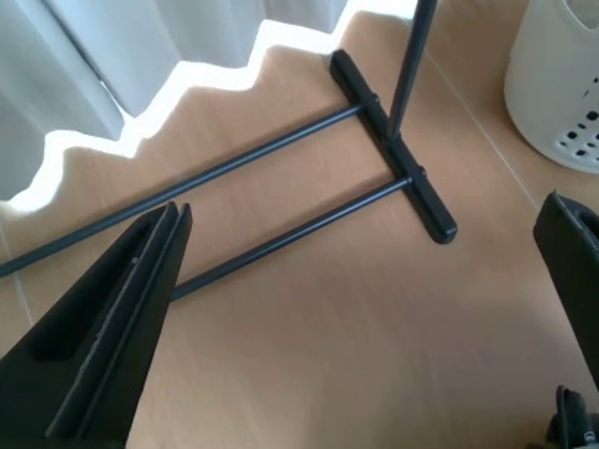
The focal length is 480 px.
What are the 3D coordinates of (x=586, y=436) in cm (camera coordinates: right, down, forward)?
(30.2, 22.4, 48.1)

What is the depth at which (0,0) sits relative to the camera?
0.557 meters

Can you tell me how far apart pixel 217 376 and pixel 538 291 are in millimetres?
530

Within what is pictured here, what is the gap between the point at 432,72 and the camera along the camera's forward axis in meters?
0.910

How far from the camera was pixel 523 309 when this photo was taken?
75.0 cm

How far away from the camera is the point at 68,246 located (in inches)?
32.20

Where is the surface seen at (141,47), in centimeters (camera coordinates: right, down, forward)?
(-24.0, -27.1, 75.3)

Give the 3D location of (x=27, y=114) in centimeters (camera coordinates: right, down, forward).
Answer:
(-42.7, -17.3, 78.2)

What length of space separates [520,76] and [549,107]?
0.085 m

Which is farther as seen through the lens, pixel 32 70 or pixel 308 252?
pixel 308 252

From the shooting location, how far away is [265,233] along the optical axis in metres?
0.817

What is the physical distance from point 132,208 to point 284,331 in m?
0.330

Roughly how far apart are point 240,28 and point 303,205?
0.306 meters

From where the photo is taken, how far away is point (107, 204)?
2.788 ft

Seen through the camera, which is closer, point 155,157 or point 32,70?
point 32,70

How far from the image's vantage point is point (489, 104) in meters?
0.880

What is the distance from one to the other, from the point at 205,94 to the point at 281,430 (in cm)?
60.6

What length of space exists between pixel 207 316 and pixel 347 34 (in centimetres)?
59.7

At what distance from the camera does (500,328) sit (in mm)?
742

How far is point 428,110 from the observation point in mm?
883

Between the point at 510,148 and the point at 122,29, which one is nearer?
the point at 122,29
